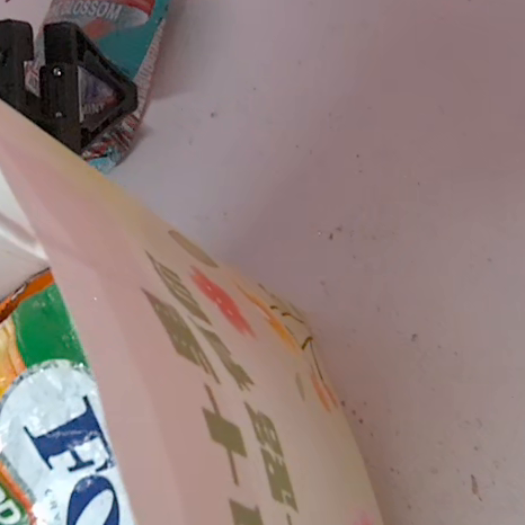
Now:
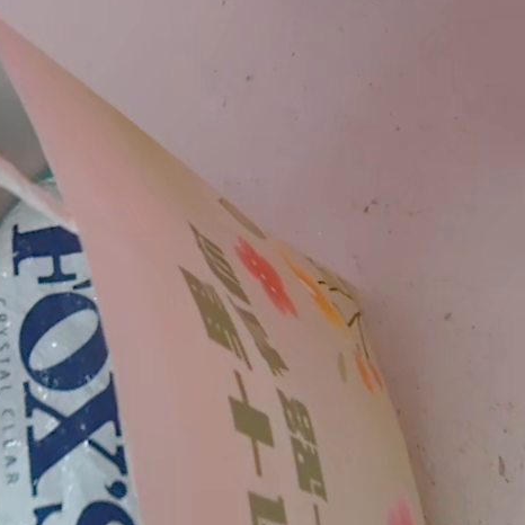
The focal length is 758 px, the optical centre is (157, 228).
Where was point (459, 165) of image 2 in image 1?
[417, 187]
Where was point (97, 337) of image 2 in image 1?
moved
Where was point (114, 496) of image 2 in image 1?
moved
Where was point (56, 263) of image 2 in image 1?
moved
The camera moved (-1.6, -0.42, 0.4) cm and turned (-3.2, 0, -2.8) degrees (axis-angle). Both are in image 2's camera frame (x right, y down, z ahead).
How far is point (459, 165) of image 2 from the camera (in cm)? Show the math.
Same point in image 1: (417, 187)
Lens distortion: small
Corrected for the turn = (417, 187) rotated by (3.2, 0, 2.8) degrees = (421, 157)
Shift in x = 421 − 459 = -38 px
Pixels from centre = 421 − 157 = 264 px
Depth = (focal length × move right − pixels from centre × move ahead) / shift = (758 × (-1.6) − 264 × 0.4) / (-38) = (-1212.8 − 105.6) / (-38) = -1318.4 / (-38) = 34.7 cm
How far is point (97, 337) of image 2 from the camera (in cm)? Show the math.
Same point in image 1: it moved, so can't triangulate
Estimated depth ≈ 15.5 cm
